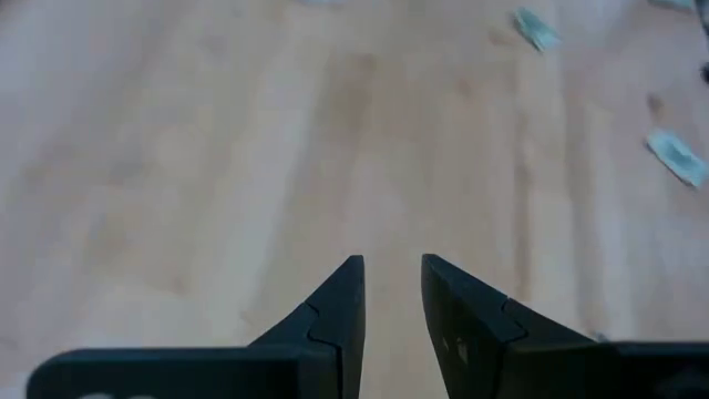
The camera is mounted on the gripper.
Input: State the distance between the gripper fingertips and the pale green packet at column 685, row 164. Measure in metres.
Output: The fingertips are 0.384 m from the pale green packet at column 685, row 164.
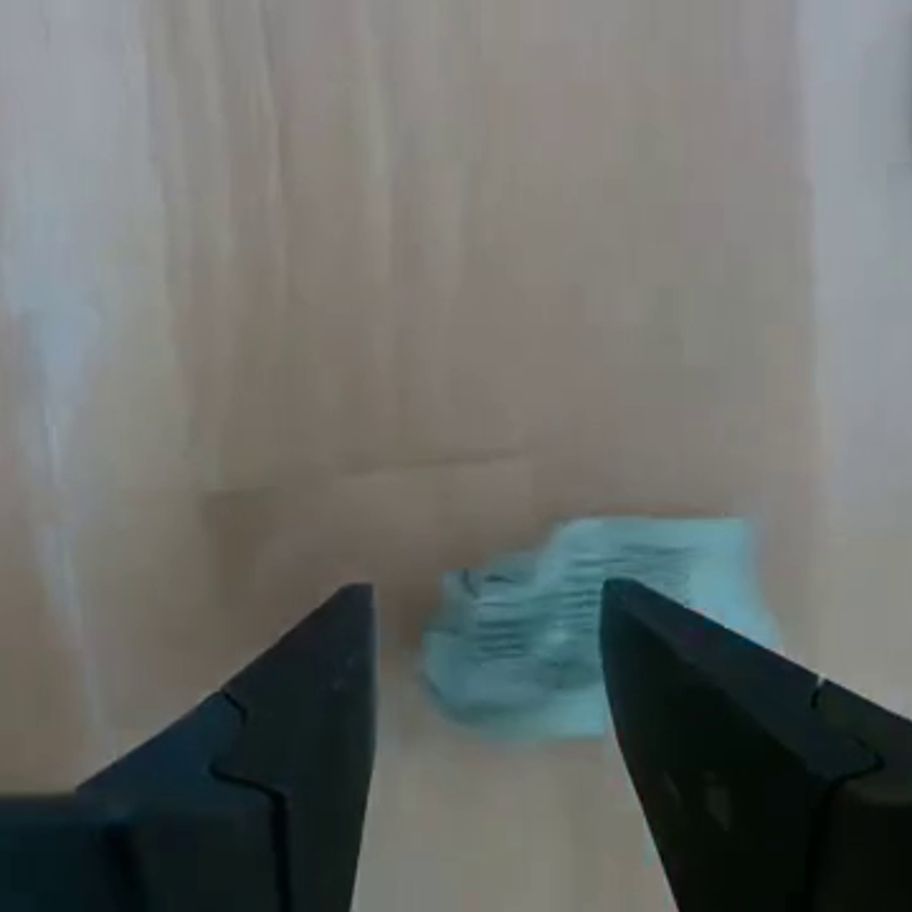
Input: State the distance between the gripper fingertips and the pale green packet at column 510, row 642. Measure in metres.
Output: The fingertips are 0.017 m from the pale green packet at column 510, row 642.
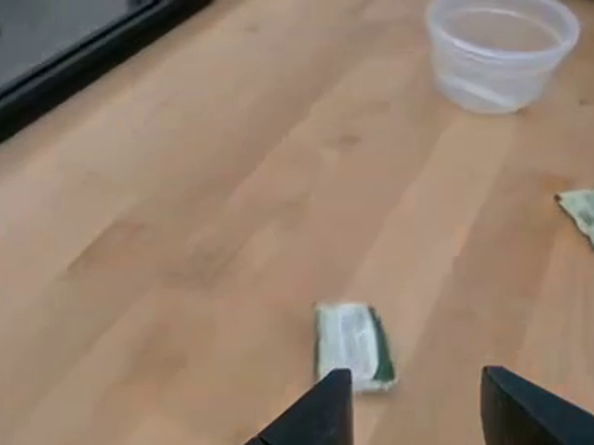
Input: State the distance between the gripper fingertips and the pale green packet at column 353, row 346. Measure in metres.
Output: The fingertips are 0.146 m from the pale green packet at column 353, row 346.
